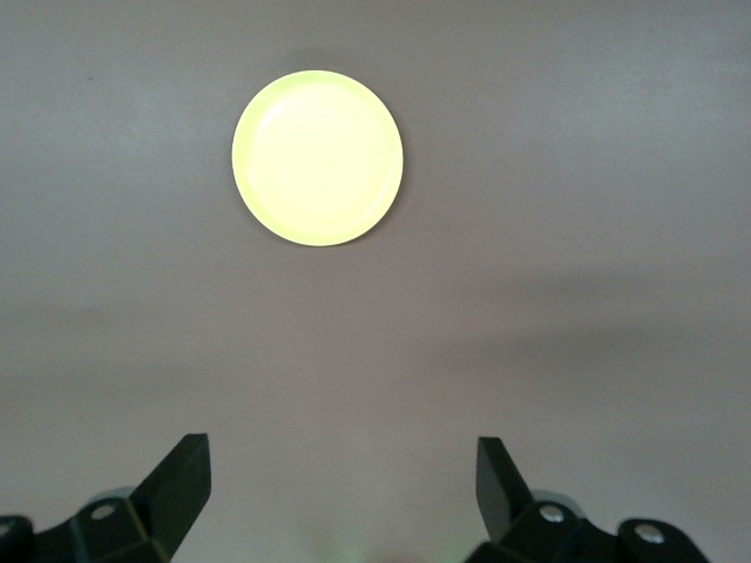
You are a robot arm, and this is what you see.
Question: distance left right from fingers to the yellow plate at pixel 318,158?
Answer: Left 0.052 metres.

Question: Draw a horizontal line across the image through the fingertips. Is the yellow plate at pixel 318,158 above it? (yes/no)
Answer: Yes.

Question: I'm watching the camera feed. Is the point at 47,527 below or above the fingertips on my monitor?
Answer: Below.

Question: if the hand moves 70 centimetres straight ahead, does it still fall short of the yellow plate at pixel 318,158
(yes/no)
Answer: No.

